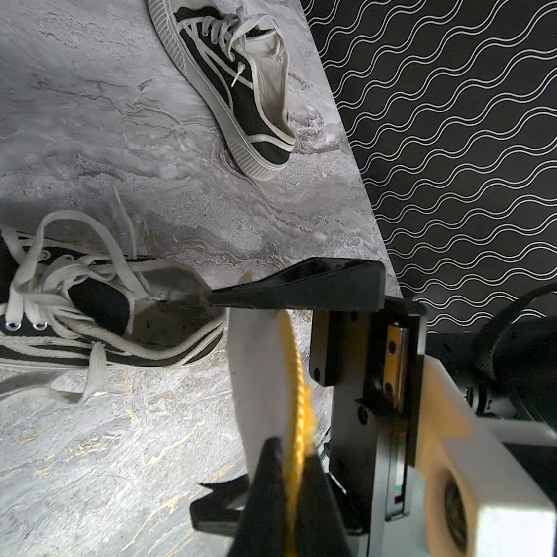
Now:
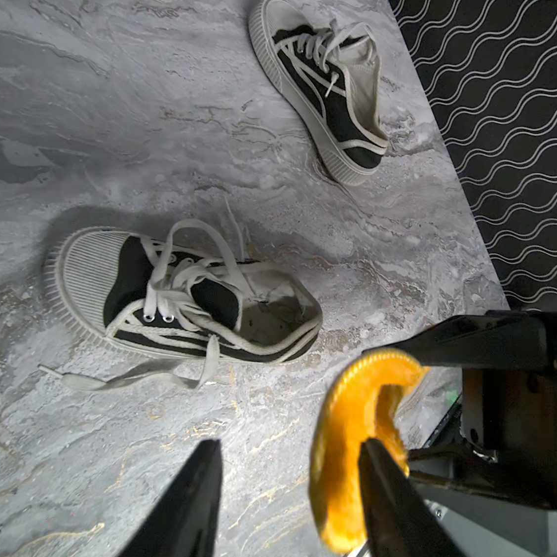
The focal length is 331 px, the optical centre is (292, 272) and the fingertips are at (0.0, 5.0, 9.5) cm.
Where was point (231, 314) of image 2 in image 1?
[121, 316]
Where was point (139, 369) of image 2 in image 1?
[3, 386]
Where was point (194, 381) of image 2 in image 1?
[76, 394]
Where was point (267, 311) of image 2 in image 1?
[167, 311]
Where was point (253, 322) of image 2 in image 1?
[150, 324]
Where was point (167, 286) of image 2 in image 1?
[37, 288]
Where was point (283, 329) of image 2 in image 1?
[186, 329]
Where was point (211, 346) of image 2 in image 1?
[95, 355]
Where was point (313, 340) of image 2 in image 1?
[218, 338]
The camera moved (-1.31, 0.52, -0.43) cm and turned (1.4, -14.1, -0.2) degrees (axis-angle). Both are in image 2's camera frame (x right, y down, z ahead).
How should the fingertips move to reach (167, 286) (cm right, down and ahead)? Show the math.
Same point in image 1: (37, 288)
Lens distortion: small
Without the rotation = (37, 288) rotated by (-1.4, 14.1, 0.2) degrees = (148, 293)
Parallax in x = 148 - 167 = -19 px
Pixels from centre = 148 - 292 = -144 px
Depth = (focal length × move right - pixels from centre × move ahead) / parallax = (331 × (-1.31) - (-144) × (-0.43)) / (-19) = (-433.61 - 61.92) / (-19) = -495.53 / (-19) = 26.1 cm
Right of the camera = (x - centre x) × depth / focal length = (167 - 292) × 26.1 / 331 = -9.9 cm
Down from the camera = (y - centre y) × depth / focal length = (286 - 272) × 26.1 / 331 = 1.1 cm
From the fingertips = (right, down, depth) - fingertips = (-9.9, 1.1, 26.1) - (0.0, 5.0, 9.5) = (-9.9, -3.9, 16.6) cm
Would the fingertips close on that exact spot? no
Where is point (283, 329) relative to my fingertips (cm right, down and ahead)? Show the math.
Same point in image 1: (186, 329)
Lens distortion: small
Without the rotation = (186, 329) rotated by (-1.4, 14.1, 0.2) degrees = (270, 334)
Parallax in x = 270 - 283 = -13 px
Pixels from centre = 270 - 292 = -22 px
Depth = (focal length × move right - pixels from centre × move ahead) / parallax = (331 × (-1.31) - (-22) × (-0.43)) / (-13) = (-433.61 - 9.46) / (-13) = -443.07 / (-13) = 34.1 cm
Right of the camera ≈ -0.9 cm
Down from the camera ≈ 5.5 cm
From the fingertips = (right, down, depth) - fingertips = (-0.9, 5.5, 34.1) - (0.0, 5.0, 9.5) = (-0.9, 0.5, 24.6) cm
Would the fingertips close on that exact spot? no
